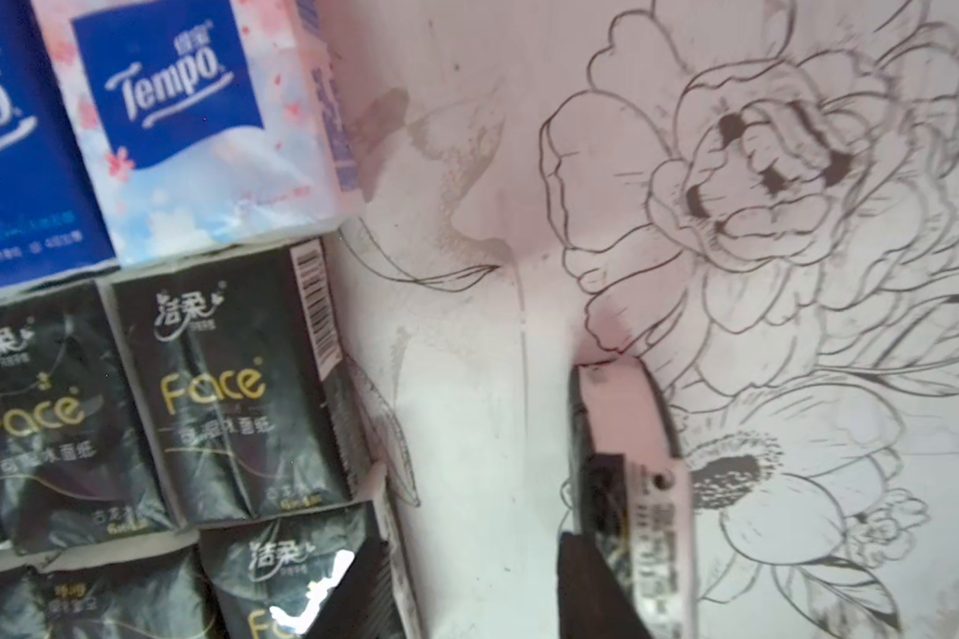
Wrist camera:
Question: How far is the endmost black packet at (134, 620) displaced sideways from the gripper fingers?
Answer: The left/right gap between the gripper fingers and the endmost black packet at (134, 620) measures 9.1 centimetres to the left.

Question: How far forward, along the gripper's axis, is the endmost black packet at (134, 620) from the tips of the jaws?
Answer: The axial distance from the jaws to the endmost black packet at (134, 620) is 2.1 centimetres.

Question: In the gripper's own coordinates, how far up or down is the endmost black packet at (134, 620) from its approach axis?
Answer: For the arm to point straight at the endmost black packet at (134, 620), its up/down shift in the gripper frame is 5.1 centimetres down.

